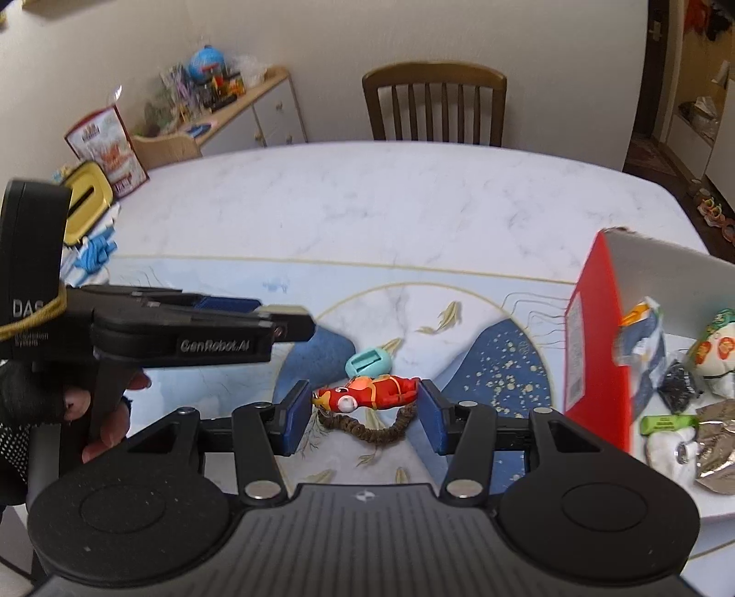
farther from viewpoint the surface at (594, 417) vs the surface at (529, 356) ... The surface at (529, 356)
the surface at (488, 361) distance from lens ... 28.4 centimetres
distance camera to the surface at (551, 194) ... 41.4 centimetres
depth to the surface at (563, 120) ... 93.6 centimetres
